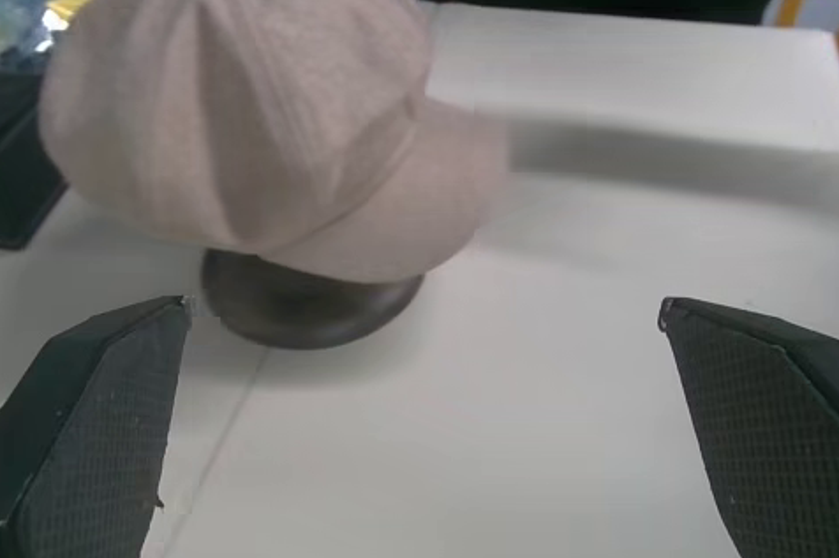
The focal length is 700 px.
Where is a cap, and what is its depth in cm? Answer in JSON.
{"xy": [256, 87], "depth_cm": 28.5}
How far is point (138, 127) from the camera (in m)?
0.291
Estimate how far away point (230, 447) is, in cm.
38.5
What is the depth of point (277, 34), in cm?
28.9
